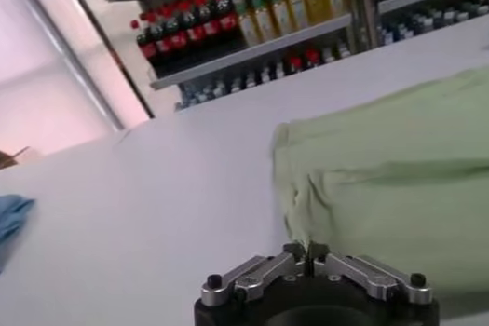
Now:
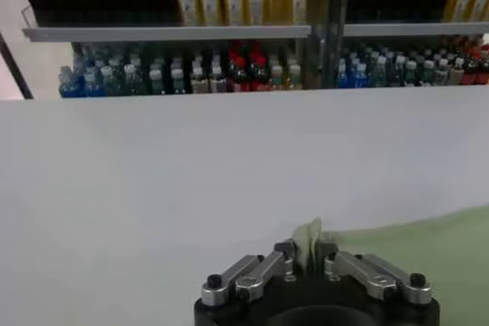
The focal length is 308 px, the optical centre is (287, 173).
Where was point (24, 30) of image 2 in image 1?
[150, 84]
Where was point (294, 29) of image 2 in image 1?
[337, 21]
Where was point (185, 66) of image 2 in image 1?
[256, 79]
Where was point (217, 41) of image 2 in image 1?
[277, 51]
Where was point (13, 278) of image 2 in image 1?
[170, 182]
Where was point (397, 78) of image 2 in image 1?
hidden
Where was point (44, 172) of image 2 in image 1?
[174, 144]
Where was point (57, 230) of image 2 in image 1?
[184, 164]
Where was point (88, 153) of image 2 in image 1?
[194, 132]
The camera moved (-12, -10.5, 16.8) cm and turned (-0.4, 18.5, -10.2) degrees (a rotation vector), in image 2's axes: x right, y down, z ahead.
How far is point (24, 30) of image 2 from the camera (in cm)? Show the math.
Same point in image 1: (150, 84)
Lens distortion: small
With the camera's turn undone = (150, 84) rotated by (0.4, -18.5, 10.2) degrees = (30, 23)
Parallax in y = 23 − 30 = -7 px, too small to triangulate
Estimated depth ≈ 92.1 cm
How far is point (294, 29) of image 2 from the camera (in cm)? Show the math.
Same point in image 1: (337, 21)
Lens distortion: small
With the camera's turn undone = (337, 21) rotated by (0.4, -18.5, 10.2) degrees = (263, 23)
Parallax in x = 263 − 294 = -31 px
Pixels from centre = 263 − 287 = -24 px
Depth = (focal length × move right − pixels from centre × move ahead) / parallax = (308 × (-12) − (-24) × 16.8) / (-31) = (-3696 − (-403.2)) / (-31) = -3292.8 / (-31) = 106.2 cm
